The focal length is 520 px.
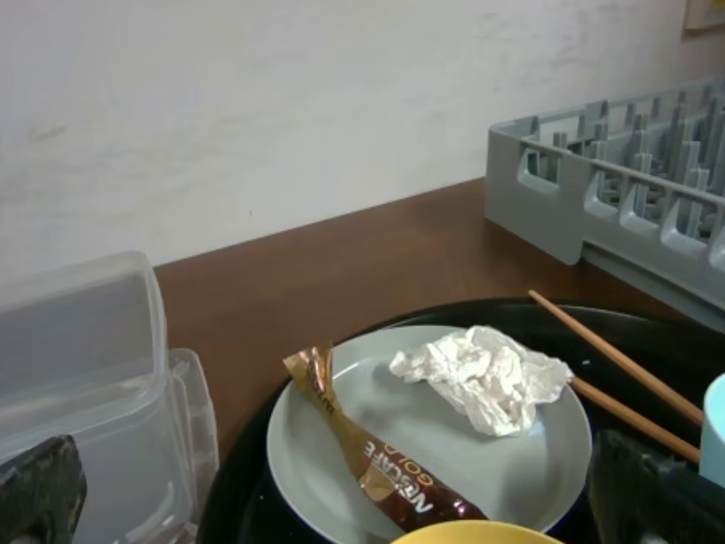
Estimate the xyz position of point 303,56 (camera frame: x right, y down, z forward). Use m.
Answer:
(-0.066, -0.240, 0.581)

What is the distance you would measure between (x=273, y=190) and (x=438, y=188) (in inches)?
9.11

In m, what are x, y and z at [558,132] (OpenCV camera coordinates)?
(0.229, -0.163, 0.619)

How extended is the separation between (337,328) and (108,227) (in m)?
0.30

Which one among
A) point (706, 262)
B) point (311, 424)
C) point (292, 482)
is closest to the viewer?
point (292, 482)

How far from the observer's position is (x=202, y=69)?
1.780 ft

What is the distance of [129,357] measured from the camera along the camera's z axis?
393 millimetres

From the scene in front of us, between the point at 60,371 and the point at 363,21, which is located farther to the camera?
the point at 363,21

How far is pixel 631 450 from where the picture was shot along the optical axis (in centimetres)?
8.5

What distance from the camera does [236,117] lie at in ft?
1.89

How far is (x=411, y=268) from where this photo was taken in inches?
20.88

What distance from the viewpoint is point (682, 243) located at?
38.8cm

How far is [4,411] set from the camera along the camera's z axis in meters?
0.38

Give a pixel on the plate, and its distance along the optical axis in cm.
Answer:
[530, 467], 29.9 cm

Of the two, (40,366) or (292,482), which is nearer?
(292,482)

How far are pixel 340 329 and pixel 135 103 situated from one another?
0.32m

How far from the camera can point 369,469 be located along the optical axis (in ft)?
0.92

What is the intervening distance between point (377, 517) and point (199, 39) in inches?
19.00
